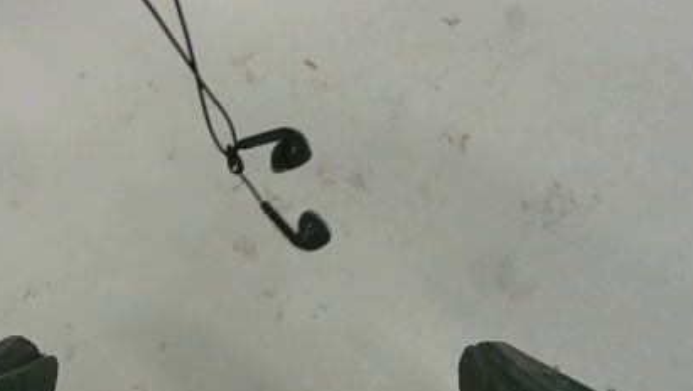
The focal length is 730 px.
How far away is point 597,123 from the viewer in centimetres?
40.7

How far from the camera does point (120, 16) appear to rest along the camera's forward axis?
23.27 inches

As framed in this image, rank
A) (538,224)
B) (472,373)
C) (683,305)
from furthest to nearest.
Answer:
(538,224) > (683,305) > (472,373)

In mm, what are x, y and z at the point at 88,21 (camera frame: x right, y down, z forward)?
(-214, -144, 602)

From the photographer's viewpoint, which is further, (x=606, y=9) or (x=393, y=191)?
(x=606, y=9)

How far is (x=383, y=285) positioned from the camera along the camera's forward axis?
0.39 metres

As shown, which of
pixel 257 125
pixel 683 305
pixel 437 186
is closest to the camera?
pixel 683 305

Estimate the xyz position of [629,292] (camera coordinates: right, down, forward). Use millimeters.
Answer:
(130, 46, 350)

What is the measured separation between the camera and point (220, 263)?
42.5cm

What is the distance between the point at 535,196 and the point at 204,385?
200 mm

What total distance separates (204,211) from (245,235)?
0.04 m

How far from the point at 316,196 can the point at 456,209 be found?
0.08 meters

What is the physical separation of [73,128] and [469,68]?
0.29 meters

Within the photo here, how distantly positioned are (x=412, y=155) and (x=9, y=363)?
32.7cm

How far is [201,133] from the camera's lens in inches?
19.23

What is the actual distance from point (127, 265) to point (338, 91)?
172mm

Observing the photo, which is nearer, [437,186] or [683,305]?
[683,305]

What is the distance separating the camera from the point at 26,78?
0.59 m

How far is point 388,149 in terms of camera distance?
1.433 feet

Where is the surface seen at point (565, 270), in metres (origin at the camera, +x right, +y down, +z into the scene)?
(0.105, 0.037, 0.364)

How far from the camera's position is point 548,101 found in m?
0.42

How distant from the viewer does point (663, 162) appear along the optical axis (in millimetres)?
383

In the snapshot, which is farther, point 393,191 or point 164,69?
point 164,69
